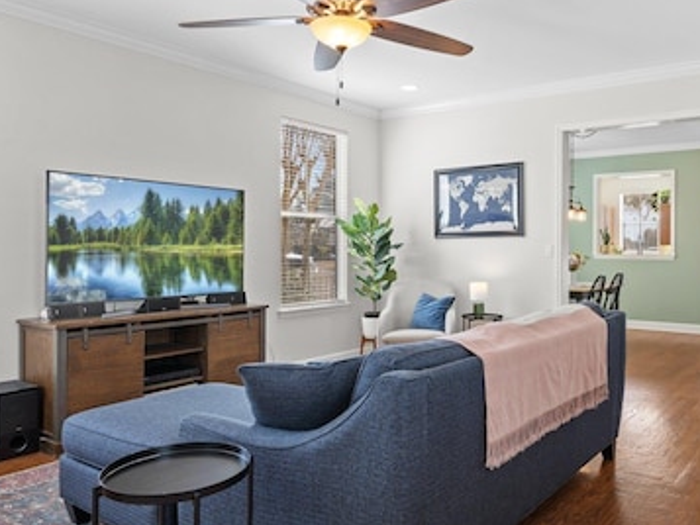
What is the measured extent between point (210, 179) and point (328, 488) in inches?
151

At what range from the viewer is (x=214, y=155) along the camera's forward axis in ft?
17.3

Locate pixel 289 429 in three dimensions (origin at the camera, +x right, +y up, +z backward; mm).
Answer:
(-183, -536, -2028)

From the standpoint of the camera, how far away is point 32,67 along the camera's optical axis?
167 inches

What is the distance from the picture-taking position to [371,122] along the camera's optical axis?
6741 mm

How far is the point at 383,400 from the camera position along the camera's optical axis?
1.73 metres

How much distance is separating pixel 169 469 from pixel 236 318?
3.06 meters

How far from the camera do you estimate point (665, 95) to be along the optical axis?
190 inches

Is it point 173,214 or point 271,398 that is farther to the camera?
point 173,214

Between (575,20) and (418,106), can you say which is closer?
(575,20)

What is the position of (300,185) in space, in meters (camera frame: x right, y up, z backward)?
(-0.44, 0.75, -6.05)

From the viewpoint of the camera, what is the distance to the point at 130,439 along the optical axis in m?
2.42

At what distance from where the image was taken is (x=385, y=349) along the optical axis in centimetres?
195

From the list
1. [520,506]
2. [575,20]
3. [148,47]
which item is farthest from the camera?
[148,47]

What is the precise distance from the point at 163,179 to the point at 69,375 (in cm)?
167

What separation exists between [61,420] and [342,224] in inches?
117

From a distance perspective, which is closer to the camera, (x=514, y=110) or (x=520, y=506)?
(x=520, y=506)

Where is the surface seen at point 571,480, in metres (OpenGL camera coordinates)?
(1.15, -1.13, -3.06)

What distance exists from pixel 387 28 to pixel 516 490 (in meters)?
2.24

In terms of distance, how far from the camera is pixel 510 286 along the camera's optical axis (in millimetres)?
5802

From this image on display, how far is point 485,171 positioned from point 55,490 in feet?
14.2

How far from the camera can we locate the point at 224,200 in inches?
206

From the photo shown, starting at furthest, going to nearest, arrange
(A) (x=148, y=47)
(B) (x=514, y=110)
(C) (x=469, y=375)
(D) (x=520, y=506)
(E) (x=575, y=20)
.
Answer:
(B) (x=514, y=110)
(A) (x=148, y=47)
(E) (x=575, y=20)
(D) (x=520, y=506)
(C) (x=469, y=375)
